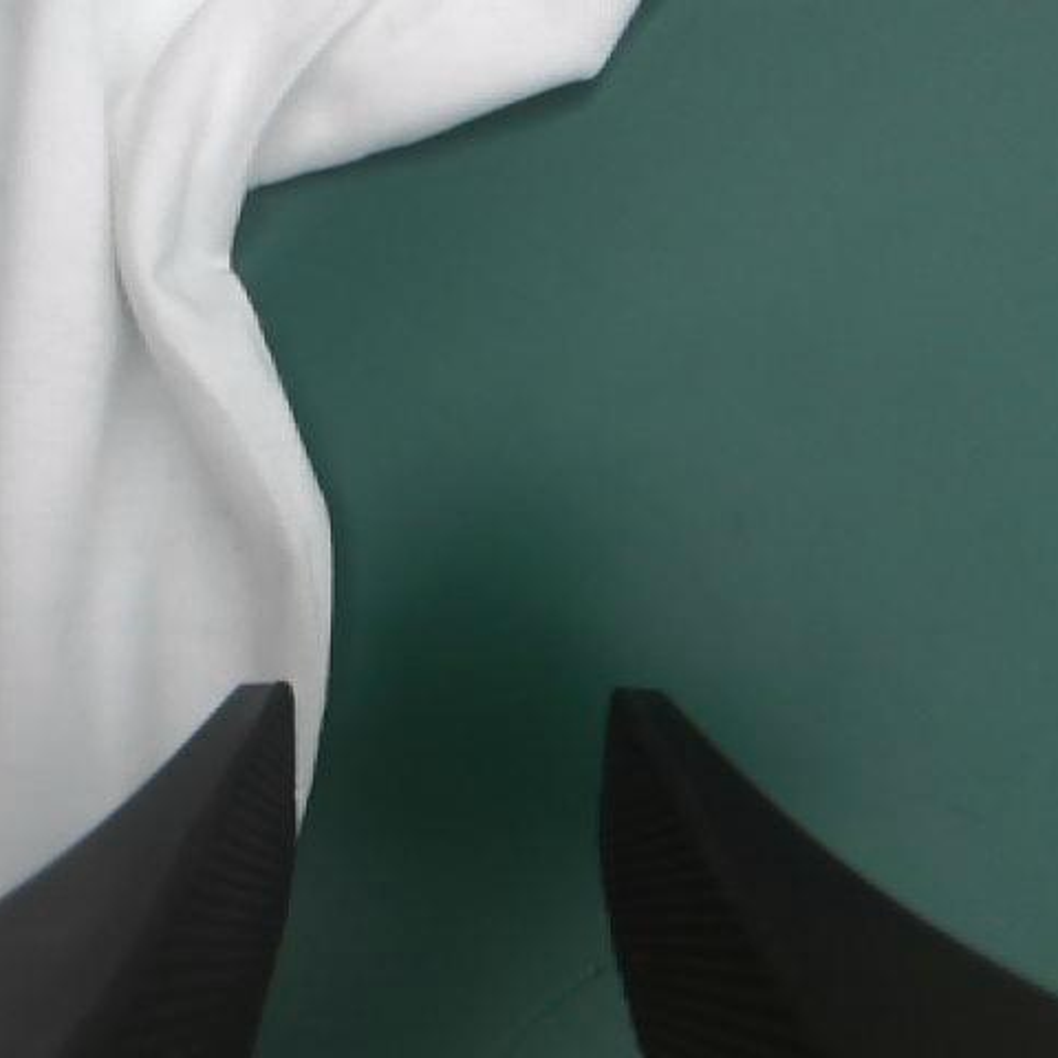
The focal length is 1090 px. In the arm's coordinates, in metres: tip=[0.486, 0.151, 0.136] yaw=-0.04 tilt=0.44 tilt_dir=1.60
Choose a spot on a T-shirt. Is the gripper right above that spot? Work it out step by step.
T-shirt: at (29, 512)
Going straight down, the gripper lands at: (453, 708)
Gap right in the image ≈ -0.063 m
Gap up in the image ≈ 0.028 m
Image right, in the arm's axes = (cos(yaw), sin(yaw)) = (cos(-0.04), sin(-0.04)) = (0.999, -0.040)
Image up, in the arm's axes = (-sin(yaw), cos(yaw)) = (0.040, 0.999)
Move = gap right × image right + gap up × image up = -0.063 × (0.999, -0.040) + 0.028 × (0.040, 0.999) = (-0.062, 0.030) m
Goal = tip + move = (0.486, 0.151) + (-0.062, 0.030) = (0.424, 0.181) m
Length of the move = √((-0.062)² + 0.030²) = 0.069 m
Lined up (within 0.02 m)? 0.069 ≥ 0.02, so no
